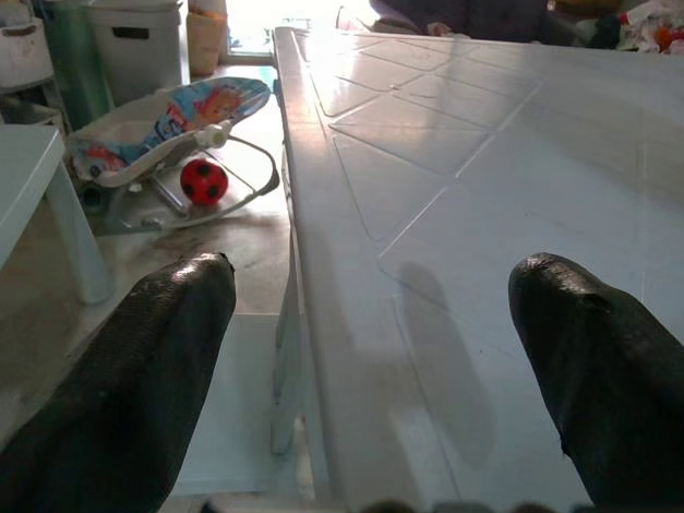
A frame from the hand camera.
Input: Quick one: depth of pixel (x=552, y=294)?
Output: about 0.08 meters
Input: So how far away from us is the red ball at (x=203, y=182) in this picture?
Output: about 1.31 meters
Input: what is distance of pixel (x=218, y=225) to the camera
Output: about 1.32 meters
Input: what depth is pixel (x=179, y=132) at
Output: about 1.37 meters
